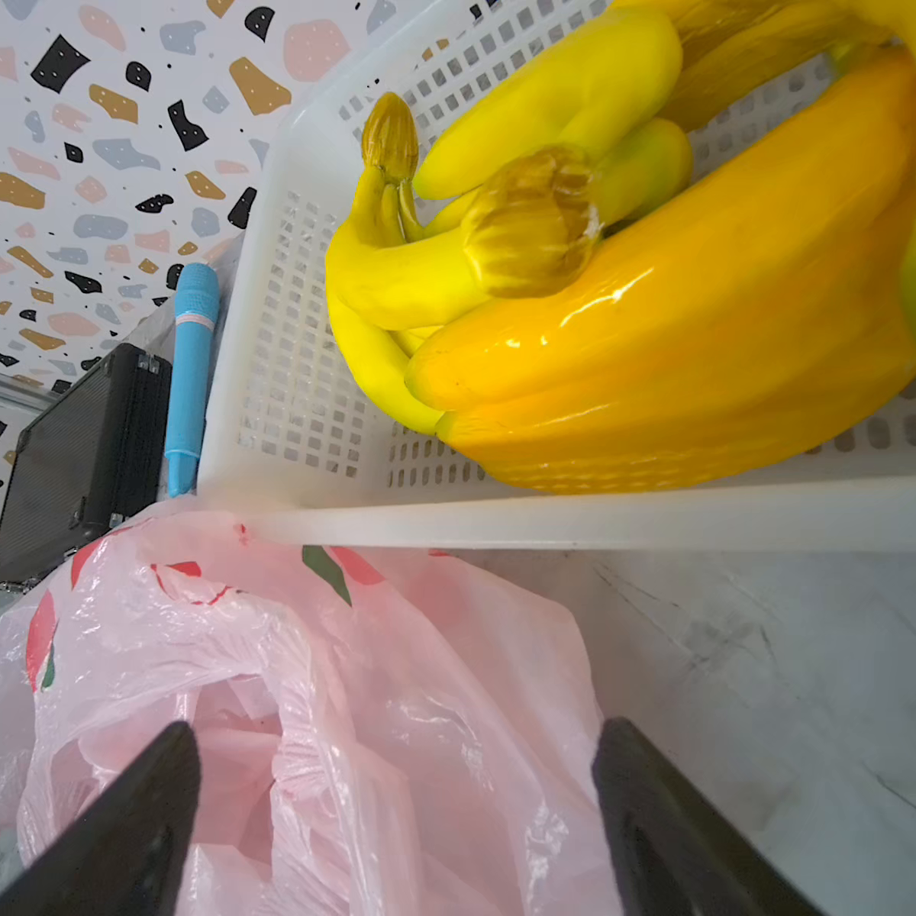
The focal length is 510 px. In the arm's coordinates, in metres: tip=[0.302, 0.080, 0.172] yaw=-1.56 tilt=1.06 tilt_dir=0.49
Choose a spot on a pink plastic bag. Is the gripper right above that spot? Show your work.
Pink plastic bag: pixel (178, 618)
Where the gripper would land: (650, 726)
Error right in the image ≈ -0.123 m
Error up in the image ≈ 0.034 m
Image right, in the arm's axes = (cos(yaw), sin(yaw)) = (cos(-1.56), sin(-1.56)) = (0.011, -1.000)
Image up, in the arm's axes = (-sin(yaw), cos(yaw)) = (1.000, 0.011)
Move = error right × image right + error up × image up = -0.123 × (0.011, -1.000) + 0.034 × (1.000, 0.011) = (0.033, 0.123) m
Goal = tip + move = (0.302, 0.080) + (0.033, 0.123) = (0.335, 0.203) m
Length of the move = √(0.033² + 0.123²) = 0.127 m
Lined up (within 0.02 m)? 0.127 ≥ 0.02, so no
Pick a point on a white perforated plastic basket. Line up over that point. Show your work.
White perforated plastic basket: pixel (290, 449)
Where the gripper would land: (650, 726)
Error right in the image ≈ -0.149 m
Error up in the image ≈ 0.130 m
Image right, in the arm's axes = (cos(yaw), sin(yaw)) = (cos(-1.56), sin(-1.56)) = (0.011, -1.000)
Image up, in the arm's axes = (-sin(yaw), cos(yaw)) = (1.000, 0.011)
Move = error right × image right + error up × image up = -0.149 × (0.011, -1.000) + 0.130 × (1.000, 0.011) = (0.128, 0.150) m
Goal = tip + move = (0.302, 0.080) + (0.128, 0.150) = (0.430, 0.230) m
Length of the move = √(0.128² + 0.150²) = 0.197 m
Lined up to begin with (within 0.02 m)? 0.197 ≥ 0.02, so no
